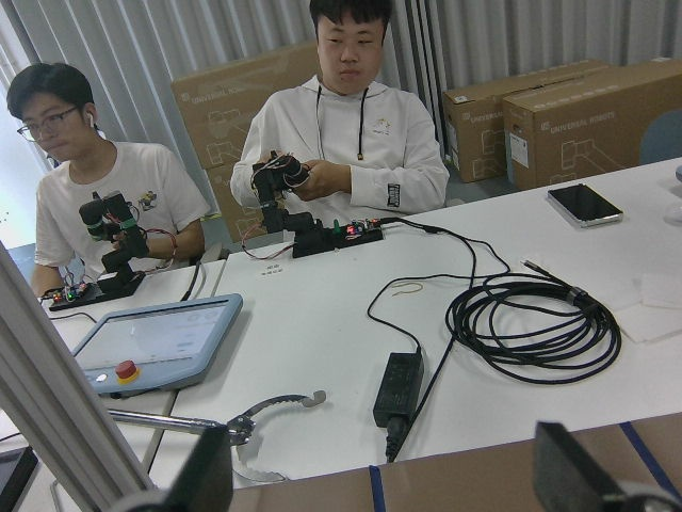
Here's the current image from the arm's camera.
* **point (x=600, y=432) camera range:** 45.0 centimeters.
* **distance from camera to the white bench at pixel (x=319, y=353):** 75.4 centimeters.
* **lens-to-point (x=351, y=109) distance:** 129.6 centimeters.
* **depth to the teach pendant at pixel (x=160, y=341):** 82.7 centimeters.
* **point (x=206, y=26) depth (from camera):** 279.6 centimeters.
* **which farther point (x=45, y=476) or point (x=243, y=186):** Point (x=243, y=186).
